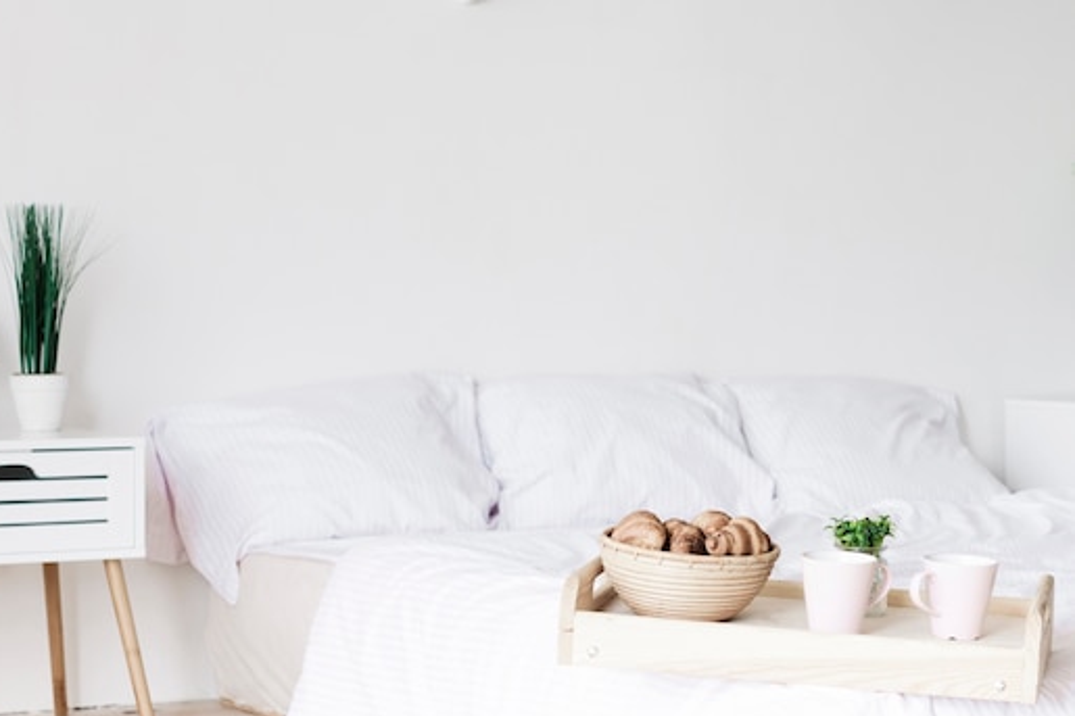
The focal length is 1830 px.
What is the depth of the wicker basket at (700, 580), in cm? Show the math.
Edge pixels: (599, 560), (773, 567)
Actual size ≈ 23.4 cm
Size in pixels = √((773 - 599)² + (567 - 560)²) = 174 px
Distance from the camera = focal length × actual size / size in pixels = 1830 × 23.4 / 174 = 246.1 cm
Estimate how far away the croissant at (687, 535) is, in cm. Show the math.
Edge pixels: (666, 537), (706, 537)
Actual size ≈ 5.4 cm
Size in pixels = 706 - 666 = 40 px
Distance from the camera = focal length × actual size / size in pixels = 1830 × 5.4 / 40 = 247.1 cm
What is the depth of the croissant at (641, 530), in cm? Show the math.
Edge pixels: (609, 532), (667, 542)
Actual size ≈ 8.2 cm
Size in pixels = √((667 - 609)² + (542 - 532)²) = 59 px
Distance from the camera = focal length × actual size / size in pixels = 1830 × 8.2 / 59 = 254.3 cm
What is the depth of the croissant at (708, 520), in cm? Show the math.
Edge pixels: (688, 522), (732, 518)
Actual size ≈ 6.0 cm
Size in pixels = √((732 - 688)² + (522 - 518)²) = 44 px
Distance from the camera = focal length × actual size / size in pixels = 1830 × 6.0 / 44 = 249.5 cm
